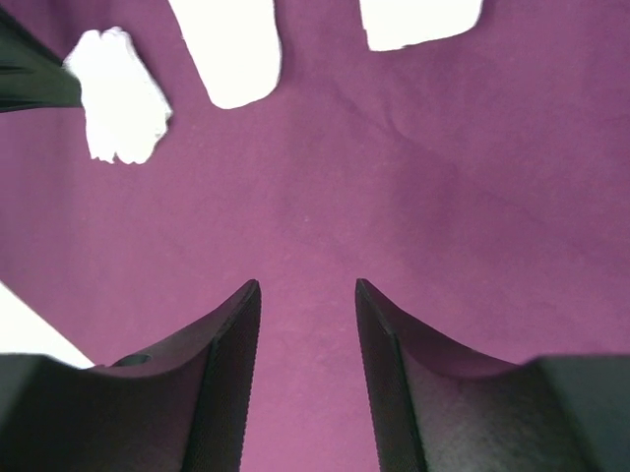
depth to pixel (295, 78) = 8.0 in
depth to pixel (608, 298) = 7.0 in
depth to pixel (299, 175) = 8.6 in
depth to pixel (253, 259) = 9.6 in
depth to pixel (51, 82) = 8.7 in
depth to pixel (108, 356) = 13.0 in
